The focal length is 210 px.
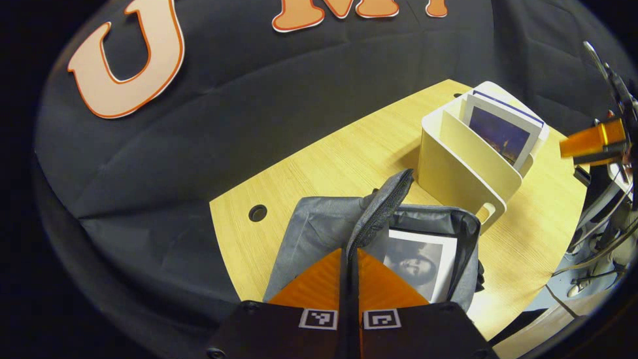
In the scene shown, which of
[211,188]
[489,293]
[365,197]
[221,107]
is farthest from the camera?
[211,188]

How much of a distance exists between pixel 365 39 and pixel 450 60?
59.3cm

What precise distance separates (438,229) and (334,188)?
0.922 ft

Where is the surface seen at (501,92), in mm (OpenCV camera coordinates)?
(514, -279, 375)

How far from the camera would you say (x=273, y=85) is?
43.3cm

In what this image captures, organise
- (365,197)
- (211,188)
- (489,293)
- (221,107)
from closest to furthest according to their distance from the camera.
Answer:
(489,293)
(221,107)
(365,197)
(211,188)

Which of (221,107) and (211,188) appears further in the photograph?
(211,188)

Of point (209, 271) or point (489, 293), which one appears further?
point (209, 271)

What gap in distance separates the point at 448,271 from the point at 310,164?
47.8 cm

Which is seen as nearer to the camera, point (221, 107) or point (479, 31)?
point (221, 107)

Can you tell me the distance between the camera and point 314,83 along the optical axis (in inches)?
19.24

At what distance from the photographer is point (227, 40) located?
28.7 cm

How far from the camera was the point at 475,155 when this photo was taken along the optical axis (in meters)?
0.353

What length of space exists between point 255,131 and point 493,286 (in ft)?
2.267

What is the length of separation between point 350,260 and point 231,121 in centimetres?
44.9

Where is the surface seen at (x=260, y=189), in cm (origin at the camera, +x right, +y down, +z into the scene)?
(-17.2, 3.4, 59.4)

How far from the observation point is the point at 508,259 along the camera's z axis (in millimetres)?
273

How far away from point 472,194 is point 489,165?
0.096 meters

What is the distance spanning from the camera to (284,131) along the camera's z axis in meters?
0.565

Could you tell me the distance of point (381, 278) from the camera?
0.332 ft

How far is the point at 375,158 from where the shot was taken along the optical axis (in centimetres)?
56.8

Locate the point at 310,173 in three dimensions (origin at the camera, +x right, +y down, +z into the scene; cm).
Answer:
(-2.5, -1.9, 59.0)

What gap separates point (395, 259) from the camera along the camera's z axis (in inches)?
13.53
